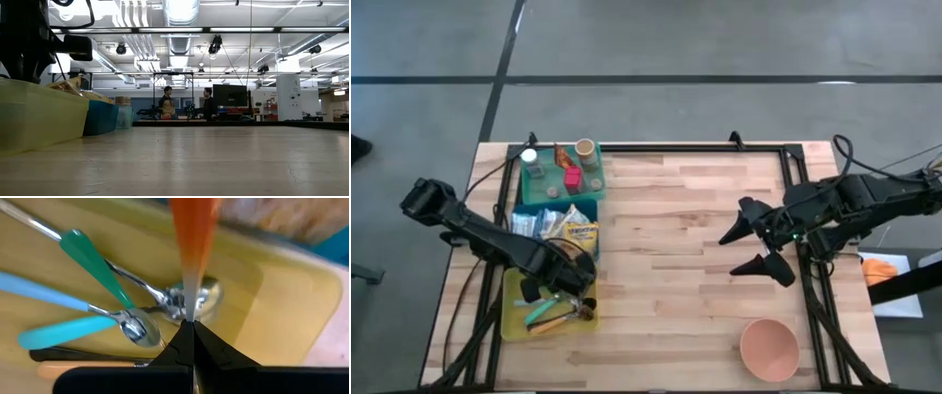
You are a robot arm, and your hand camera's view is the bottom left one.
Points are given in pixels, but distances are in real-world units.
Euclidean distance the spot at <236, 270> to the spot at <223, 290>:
2.2 cm
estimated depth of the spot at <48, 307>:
16.1 cm
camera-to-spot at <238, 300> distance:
17.3 cm
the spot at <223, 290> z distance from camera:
16.6 cm
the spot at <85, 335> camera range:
17.2 cm
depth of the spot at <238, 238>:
15.2 cm
